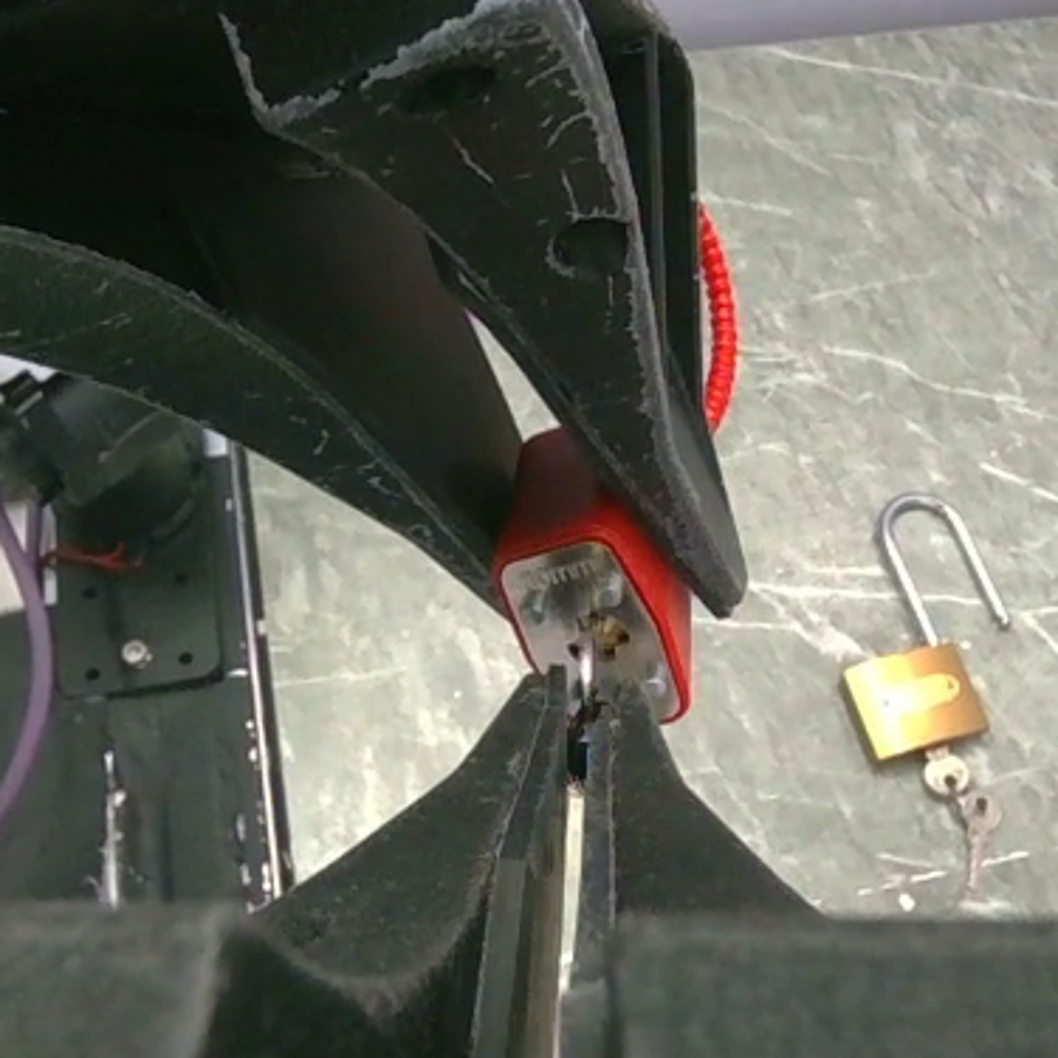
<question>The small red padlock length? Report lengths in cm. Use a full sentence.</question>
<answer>The object referred to as the small red padlock is roughly 3.5 centimeters long.</answer>
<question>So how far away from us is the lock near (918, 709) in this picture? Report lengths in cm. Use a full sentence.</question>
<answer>The depth of the lock near (918, 709) is 55.7 centimeters.</answer>
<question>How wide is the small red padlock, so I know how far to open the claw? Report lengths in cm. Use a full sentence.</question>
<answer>The physical width of the small red padlock comes out to 2.0 centimeters.</answer>
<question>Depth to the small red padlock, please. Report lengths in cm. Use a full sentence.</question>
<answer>The small red padlock sits 15.4 centimeters from the camera.</answer>
